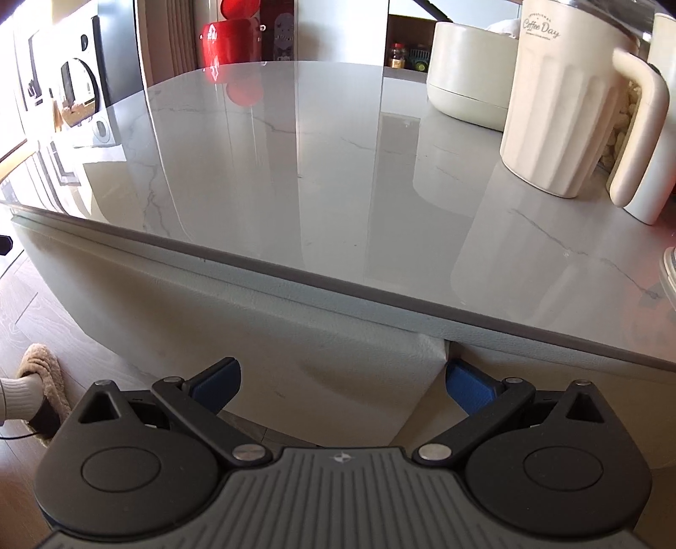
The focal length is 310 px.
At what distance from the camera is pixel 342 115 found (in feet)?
0.853

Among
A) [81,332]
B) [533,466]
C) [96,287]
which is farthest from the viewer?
[81,332]

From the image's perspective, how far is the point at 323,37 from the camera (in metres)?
1.169

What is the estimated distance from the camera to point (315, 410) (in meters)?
0.184

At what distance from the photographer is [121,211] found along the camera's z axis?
0.157 metres

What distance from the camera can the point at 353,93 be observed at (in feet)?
1.071

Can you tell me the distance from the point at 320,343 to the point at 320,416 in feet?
0.246

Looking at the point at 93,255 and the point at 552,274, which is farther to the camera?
the point at 93,255

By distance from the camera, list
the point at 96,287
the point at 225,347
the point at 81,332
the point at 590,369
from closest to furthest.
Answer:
the point at 590,369, the point at 225,347, the point at 96,287, the point at 81,332

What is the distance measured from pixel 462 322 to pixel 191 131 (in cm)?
27.5

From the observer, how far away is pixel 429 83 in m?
0.282

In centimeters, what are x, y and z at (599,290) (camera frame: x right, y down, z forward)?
(13.6, 0.3, 12.6)

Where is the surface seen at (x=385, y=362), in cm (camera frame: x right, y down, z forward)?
(1.9, 3.4, 13.4)

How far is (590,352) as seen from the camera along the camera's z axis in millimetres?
109

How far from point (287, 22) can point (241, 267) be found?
1.865 m

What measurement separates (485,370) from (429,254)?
2.35 inches

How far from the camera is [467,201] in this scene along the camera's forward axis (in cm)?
16.8

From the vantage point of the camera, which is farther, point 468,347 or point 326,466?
point 468,347

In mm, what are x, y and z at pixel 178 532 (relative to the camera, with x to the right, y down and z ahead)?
(-25, 38, 32)

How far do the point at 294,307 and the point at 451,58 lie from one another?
0.275 metres

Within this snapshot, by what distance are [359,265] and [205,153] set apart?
161 millimetres

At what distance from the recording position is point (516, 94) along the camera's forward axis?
169mm

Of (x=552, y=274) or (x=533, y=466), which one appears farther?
(x=552, y=274)
